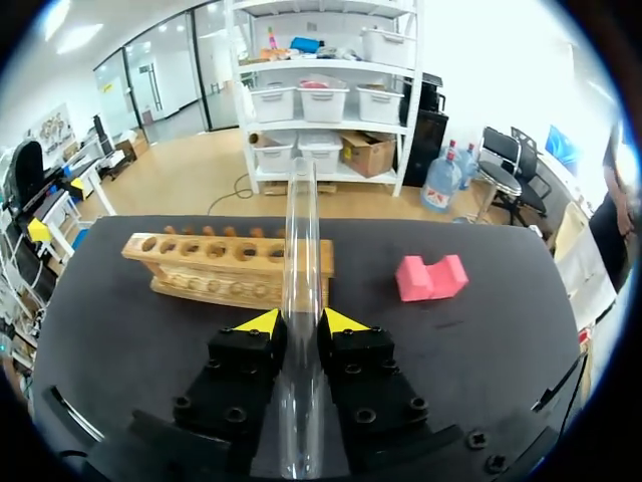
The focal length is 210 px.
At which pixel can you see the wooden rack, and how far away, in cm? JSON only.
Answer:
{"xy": [202, 263], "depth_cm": 17.3}

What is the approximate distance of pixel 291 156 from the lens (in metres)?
1.455

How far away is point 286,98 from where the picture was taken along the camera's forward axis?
1.112 meters

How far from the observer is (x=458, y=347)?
17.8 cm

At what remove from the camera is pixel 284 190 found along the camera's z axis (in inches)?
64.62

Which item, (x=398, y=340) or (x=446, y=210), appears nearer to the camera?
(x=398, y=340)

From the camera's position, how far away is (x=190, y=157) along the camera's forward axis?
2.307m

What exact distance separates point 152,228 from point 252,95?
111.9 cm

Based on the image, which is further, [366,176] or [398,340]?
[366,176]

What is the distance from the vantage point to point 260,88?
1.154m

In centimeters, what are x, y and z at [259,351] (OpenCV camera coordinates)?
(-1.8, 4.3, 6.8)

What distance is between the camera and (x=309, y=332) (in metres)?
0.099

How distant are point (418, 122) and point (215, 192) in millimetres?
1775

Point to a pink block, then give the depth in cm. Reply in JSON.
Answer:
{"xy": [433, 275], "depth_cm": 22.9}

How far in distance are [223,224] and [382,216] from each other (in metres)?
1.319

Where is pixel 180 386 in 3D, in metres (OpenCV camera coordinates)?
(-0.140, 0.168, 0.156)

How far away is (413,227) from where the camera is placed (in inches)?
12.51

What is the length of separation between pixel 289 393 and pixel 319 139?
5.128ft

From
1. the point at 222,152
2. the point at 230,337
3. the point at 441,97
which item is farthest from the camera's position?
the point at 222,152
